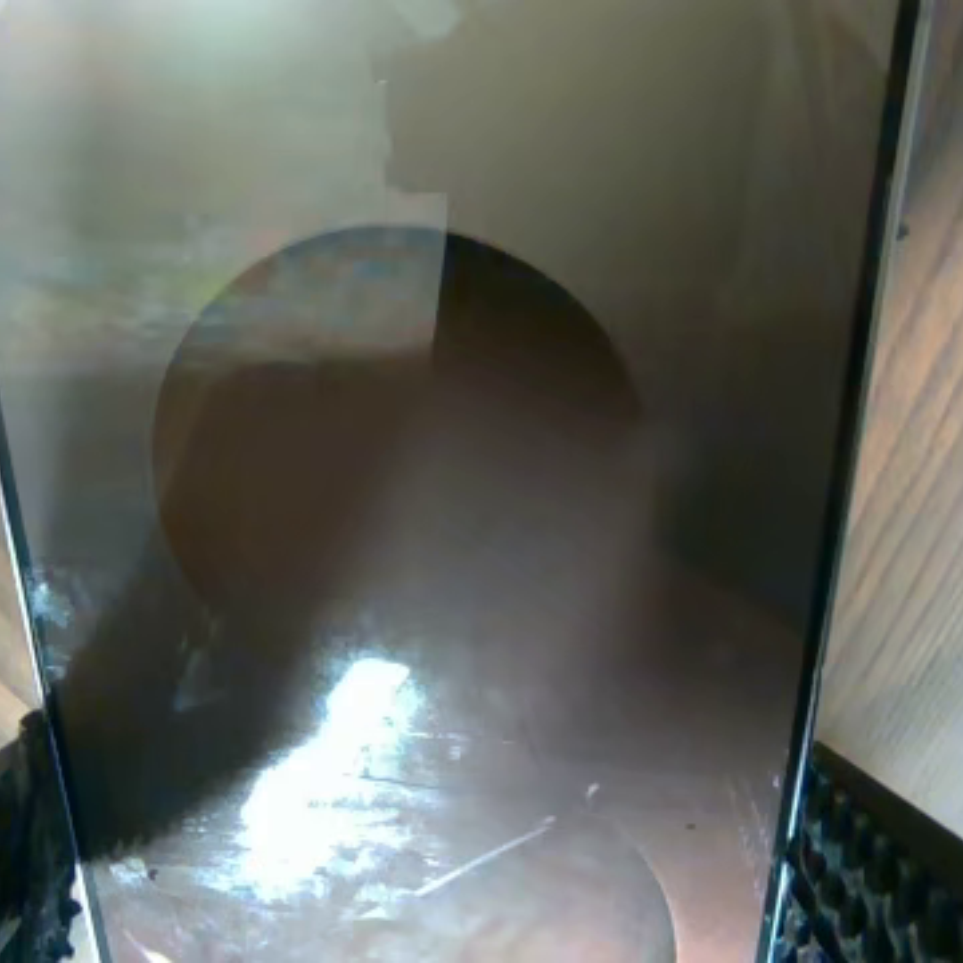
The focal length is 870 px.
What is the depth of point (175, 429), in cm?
8.0
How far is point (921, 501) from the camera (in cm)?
23.3
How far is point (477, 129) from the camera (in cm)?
7.1
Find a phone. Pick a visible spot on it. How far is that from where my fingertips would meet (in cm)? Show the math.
Where the fingertips would meet: pixel (437, 789), depth ≈ 9.5 cm
Phone: pixel (423, 258), depth ≈ 7.4 cm
Forward = object depth − fingertip depth = 7.4 − 9.5 = -2.1 cm
Right of the fingertips ≈ -0.1 cm
Down from the fingertips ≈ -5.3 cm
Total distance = √(forward² + right² + down²) = √((-2.1)² + (-0.1)² + (-5.3)²) = 5.7 cm
